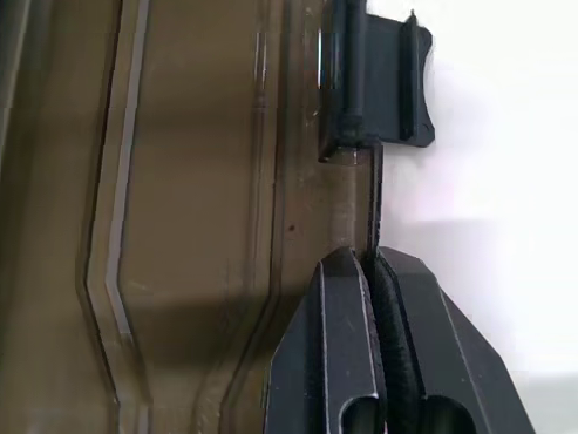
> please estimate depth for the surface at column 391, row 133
Approximately 0.112 meters
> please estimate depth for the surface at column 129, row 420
Approximately 0.090 meters
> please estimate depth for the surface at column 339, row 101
Approximately 0.104 meters
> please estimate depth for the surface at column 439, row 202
Approximately 0.119 meters
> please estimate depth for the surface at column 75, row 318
Approximately 0.093 meters
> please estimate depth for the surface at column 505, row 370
Approximately 0.064 meters
